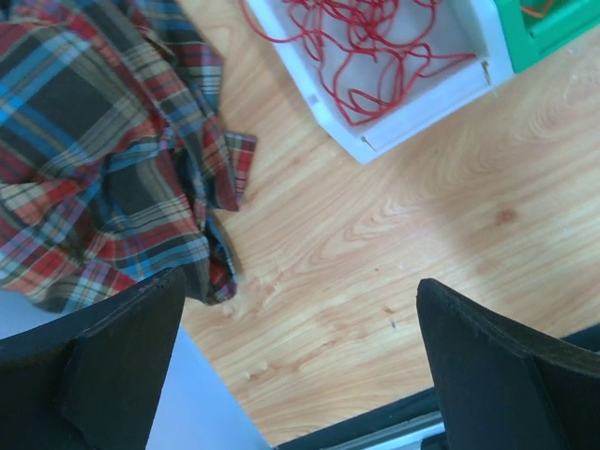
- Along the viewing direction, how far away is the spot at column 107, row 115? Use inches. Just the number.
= 12.4
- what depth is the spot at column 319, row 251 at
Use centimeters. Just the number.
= 38.3
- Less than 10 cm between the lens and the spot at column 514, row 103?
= nope
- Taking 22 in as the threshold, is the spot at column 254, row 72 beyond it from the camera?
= nope
